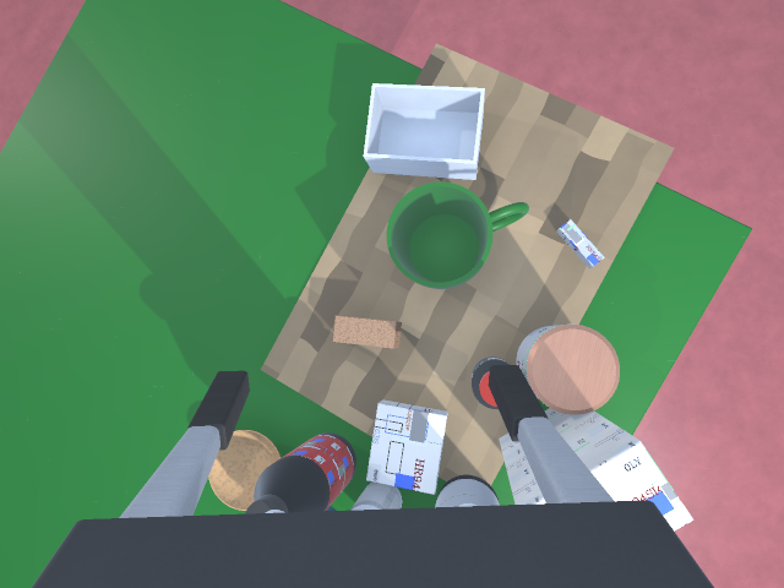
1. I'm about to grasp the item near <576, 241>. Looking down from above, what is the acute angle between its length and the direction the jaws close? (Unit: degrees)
53
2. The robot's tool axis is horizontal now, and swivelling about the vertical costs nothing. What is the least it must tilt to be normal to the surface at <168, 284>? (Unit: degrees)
90
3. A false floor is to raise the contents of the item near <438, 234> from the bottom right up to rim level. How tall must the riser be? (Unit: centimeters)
8.0
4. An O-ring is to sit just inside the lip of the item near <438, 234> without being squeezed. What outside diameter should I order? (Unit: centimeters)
8.9
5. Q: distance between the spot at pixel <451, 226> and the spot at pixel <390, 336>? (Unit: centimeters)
13.6
